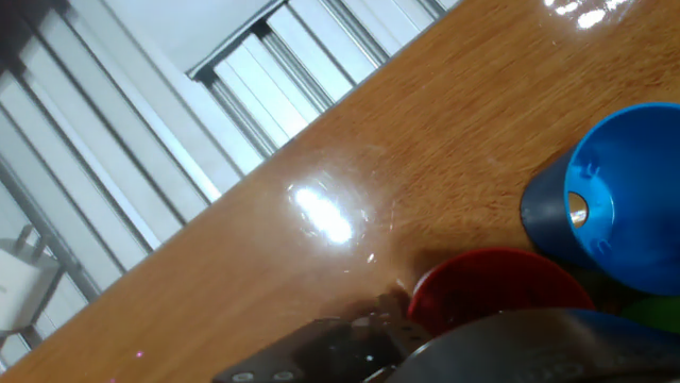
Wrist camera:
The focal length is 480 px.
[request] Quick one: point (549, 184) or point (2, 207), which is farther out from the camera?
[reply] Point (2, 207).
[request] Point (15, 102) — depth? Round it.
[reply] 0.31 meters.
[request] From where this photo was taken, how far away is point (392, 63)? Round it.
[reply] 0.30 meters.
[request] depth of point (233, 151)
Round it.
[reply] 0.30 meters.
